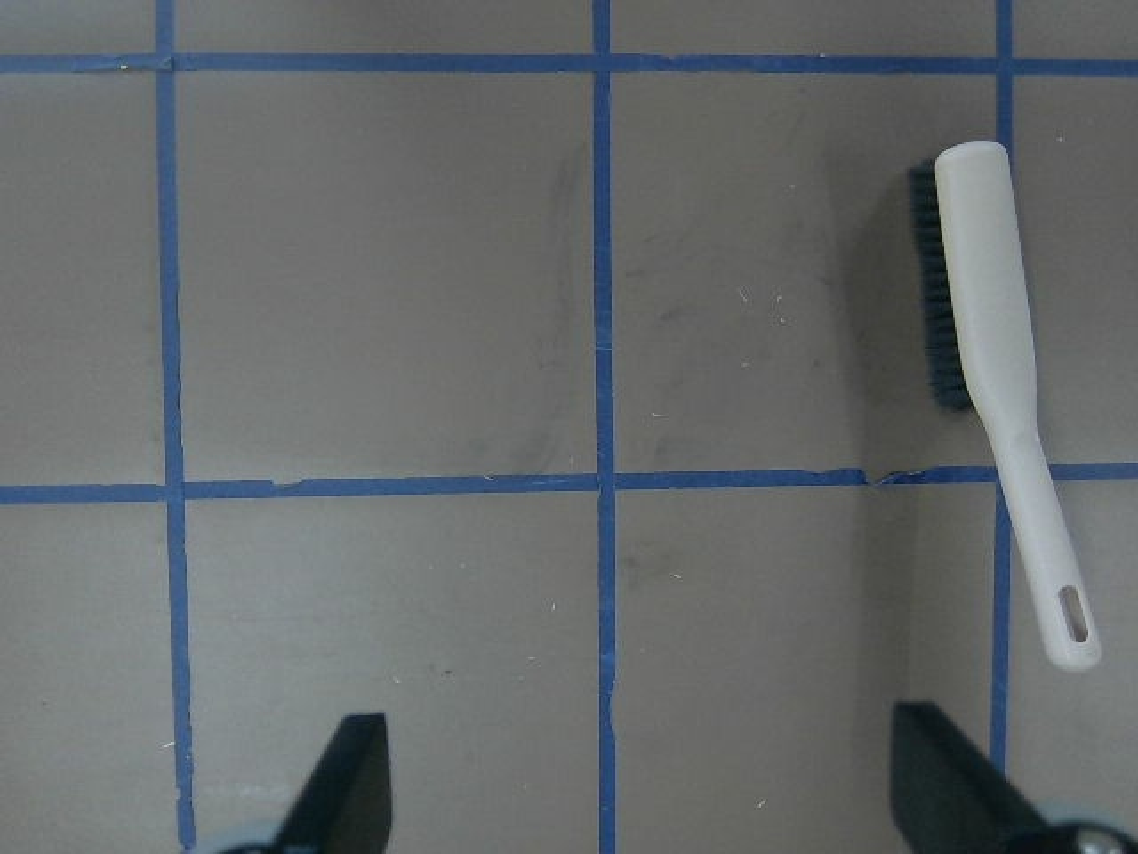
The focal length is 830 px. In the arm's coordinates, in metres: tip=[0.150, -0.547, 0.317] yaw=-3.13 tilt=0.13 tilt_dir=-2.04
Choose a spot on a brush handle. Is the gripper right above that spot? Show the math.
Brush handle: at (1069, 630)
Where the gripper would land: (565, 538)
Offset right in the image ≈ 0.244 m
Offset up in the image ≈ -0.043 m
Image right, in the arm's axes = (cos(yaw), sin(yaw)) = (cos(-3.13), sin(-3.13)) = (-1.000, -0.012)
Image up, in the arm's axes = (-sin(yaw), cos(yaw)) = (0.012, -1.000)
Move = offset right × image right + offset up × image up = 0.244 × (-1.000, -0.012) + (-0.043) × (0.012, -1.000) = (-0.245, 0.040) m
Target = tip + move = (0.150, -0.547) + (-0.245, 0.040) = (-0.095, -0.507) m
Length of the move = √((-0.245)² + 0.040²) = 0.248 m
Lined up (within 0.02 m)? 0.248 ≥ 0.02, so no
